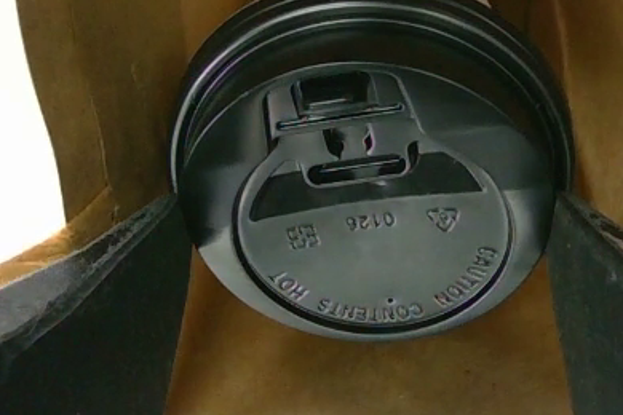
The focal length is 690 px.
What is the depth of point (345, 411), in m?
0.162
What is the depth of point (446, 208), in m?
0.140
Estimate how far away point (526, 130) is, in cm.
13.0
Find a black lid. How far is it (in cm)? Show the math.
Pixel: (369, 146)
Edges: (171, 158), (571, 158)
Apparent size = 571 − 171 = 400 px
Actual size ≈ 7.9 cm
Depth = focal length × actual size ÷ apparent size = 690 × 7.9 ÷ 400 = 13.6 cm
